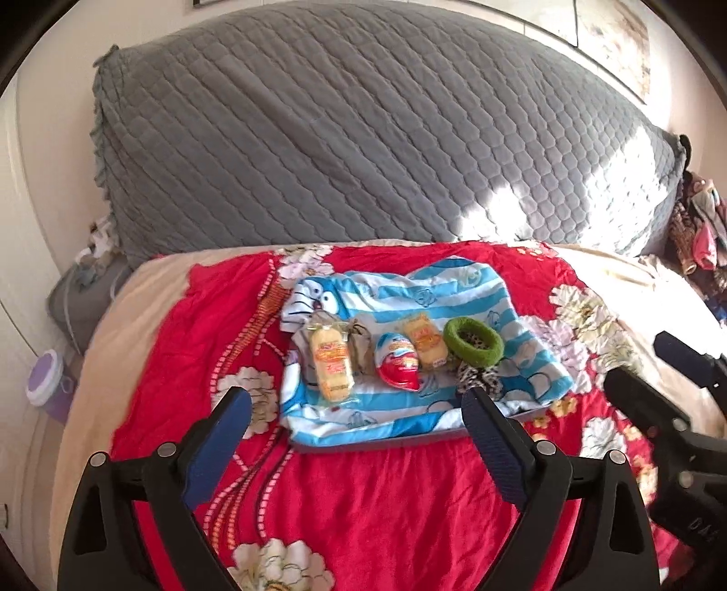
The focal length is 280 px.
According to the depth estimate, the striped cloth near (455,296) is 15.5 inches from the camera.
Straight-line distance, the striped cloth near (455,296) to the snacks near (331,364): 8.4 inches.
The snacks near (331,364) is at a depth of 11.7 inches.
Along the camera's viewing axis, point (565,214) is 23.5 inches out.
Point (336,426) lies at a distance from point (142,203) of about 25.7 inches.
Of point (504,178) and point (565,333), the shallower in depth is point (565,333).
